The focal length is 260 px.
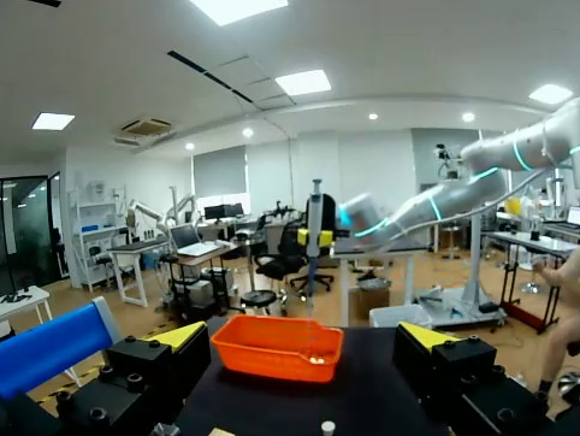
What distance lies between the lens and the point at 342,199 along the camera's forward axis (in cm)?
523.1

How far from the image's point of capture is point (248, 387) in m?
0.46

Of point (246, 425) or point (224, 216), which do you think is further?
point (224, 216)

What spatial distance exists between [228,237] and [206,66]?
12.724ft

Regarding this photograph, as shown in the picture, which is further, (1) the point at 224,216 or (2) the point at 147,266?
(1) the point at 224,216

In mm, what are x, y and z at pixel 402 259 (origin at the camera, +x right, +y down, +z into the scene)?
(1888, 685, 3964)

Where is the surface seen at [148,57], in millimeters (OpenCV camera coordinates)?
(-1320, -1510, 1759)

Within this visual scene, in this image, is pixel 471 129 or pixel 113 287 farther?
pixel 471 129

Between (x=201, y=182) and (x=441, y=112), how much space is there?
18.378 ft

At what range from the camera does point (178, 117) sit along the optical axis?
11.776ft

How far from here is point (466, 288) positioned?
193.1 cm

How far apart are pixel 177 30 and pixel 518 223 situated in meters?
5.41

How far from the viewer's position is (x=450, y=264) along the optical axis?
3422 mm

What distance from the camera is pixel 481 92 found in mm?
2573

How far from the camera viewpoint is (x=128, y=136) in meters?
3.79

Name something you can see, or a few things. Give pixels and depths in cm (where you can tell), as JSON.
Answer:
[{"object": "orange tray", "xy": [277, 347]}, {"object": "stopper", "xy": [329, 425], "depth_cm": 31.6}]

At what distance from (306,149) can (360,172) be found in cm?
124.4

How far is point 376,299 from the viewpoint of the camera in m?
2.17
